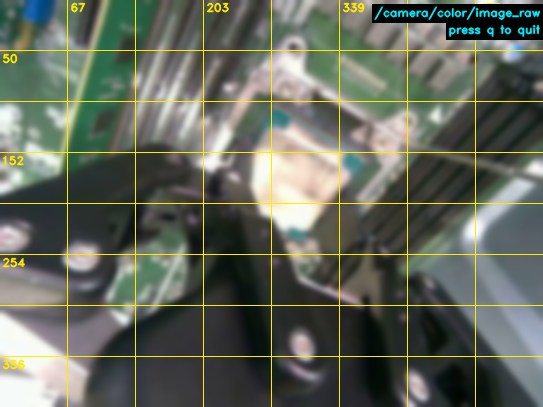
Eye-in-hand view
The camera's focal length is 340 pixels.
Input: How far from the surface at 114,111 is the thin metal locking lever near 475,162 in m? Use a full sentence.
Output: The estimated distance from the surface at 114,111 to the thin metal locking lever near 475,162 is 0.131 m.
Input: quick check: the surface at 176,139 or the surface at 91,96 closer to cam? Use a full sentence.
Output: Looking at the surface at 176,139 and the surface at 91,96, the camera sits closer to the surface at 91,96.
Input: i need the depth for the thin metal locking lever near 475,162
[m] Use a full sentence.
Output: The distance from the camera to the thin metal locking lever near 475,162 is 0.108 m.
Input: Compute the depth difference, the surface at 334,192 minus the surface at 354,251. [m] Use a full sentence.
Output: Along the optical axis, the surface at 334,192 is offset behind the surface at 354,251 by 0.024 m.
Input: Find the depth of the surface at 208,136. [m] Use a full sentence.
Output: The surface at 208,136 appears at a camera distance of 0.147 m.
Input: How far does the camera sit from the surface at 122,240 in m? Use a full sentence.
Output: The image puts the surface at 122,240 at a depth of 0.092 m.
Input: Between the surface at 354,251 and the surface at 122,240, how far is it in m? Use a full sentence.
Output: The surface at 354,251 lies at a distance from the surface at 122,240 of about 0.078 m.
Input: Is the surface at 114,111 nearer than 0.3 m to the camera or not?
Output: yes
